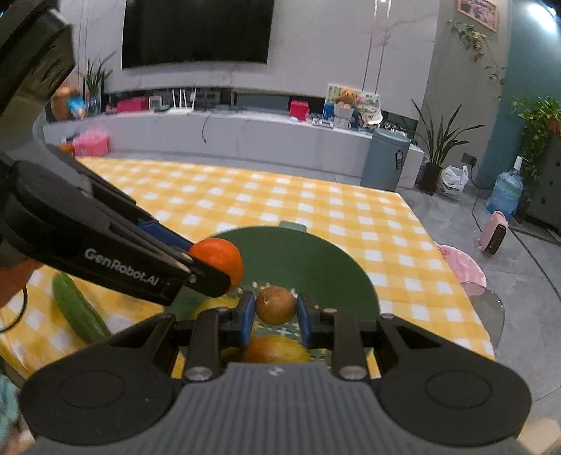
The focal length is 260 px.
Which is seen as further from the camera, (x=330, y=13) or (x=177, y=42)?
(x=177, y=42)

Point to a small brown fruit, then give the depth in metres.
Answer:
[275,305], 0.145 metres

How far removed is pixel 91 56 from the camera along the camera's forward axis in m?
1.535

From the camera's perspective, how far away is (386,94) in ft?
5.390

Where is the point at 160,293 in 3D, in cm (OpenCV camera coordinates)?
(-5.1, 2.5, 10.4)

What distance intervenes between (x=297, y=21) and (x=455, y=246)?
181.3cm

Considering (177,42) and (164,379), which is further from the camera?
(177,42)

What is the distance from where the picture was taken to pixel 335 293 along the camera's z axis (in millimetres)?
292

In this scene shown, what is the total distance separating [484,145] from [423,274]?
2.238m

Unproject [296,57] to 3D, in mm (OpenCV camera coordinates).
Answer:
(136, -1287, 1569)

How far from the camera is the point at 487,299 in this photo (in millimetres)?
509

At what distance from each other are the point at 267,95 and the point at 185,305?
191.9 centimetres

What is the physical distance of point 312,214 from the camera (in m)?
0.496

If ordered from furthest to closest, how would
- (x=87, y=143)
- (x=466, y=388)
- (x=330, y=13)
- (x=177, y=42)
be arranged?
(x=87, y=143)
(x=177, y=42)
(x=330, y=13)
(x=466, y=388)

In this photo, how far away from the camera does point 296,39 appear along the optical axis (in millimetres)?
1481

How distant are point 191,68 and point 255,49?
54.7 centimetres

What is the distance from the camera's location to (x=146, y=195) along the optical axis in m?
0.495

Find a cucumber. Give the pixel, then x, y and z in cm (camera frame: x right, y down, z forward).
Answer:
(79,310), at (-21.9, 8.2, 22.2)

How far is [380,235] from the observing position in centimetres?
46.2
